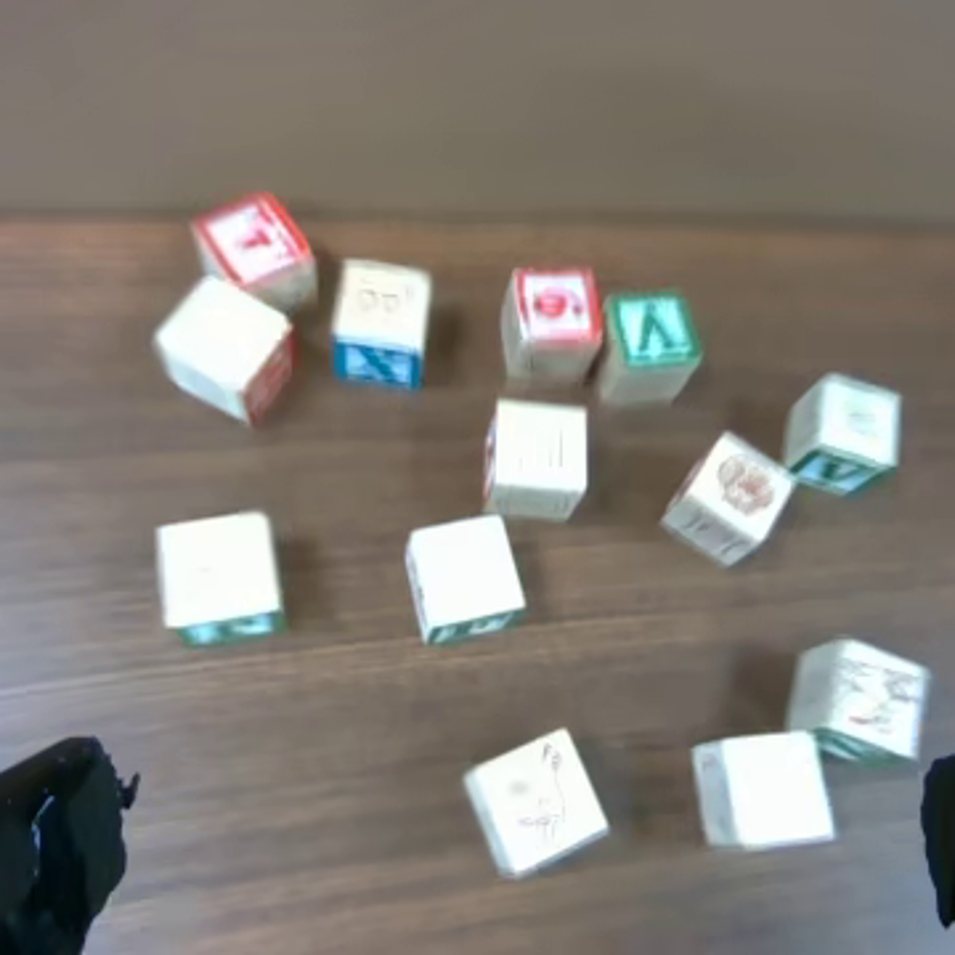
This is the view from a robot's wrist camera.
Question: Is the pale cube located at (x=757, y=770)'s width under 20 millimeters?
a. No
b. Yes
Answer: a

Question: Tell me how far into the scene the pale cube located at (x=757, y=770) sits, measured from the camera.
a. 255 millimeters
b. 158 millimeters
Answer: a

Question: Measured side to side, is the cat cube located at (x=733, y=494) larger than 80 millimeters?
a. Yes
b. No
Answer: b

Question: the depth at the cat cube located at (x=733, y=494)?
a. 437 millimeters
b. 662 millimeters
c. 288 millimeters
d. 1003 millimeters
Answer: c

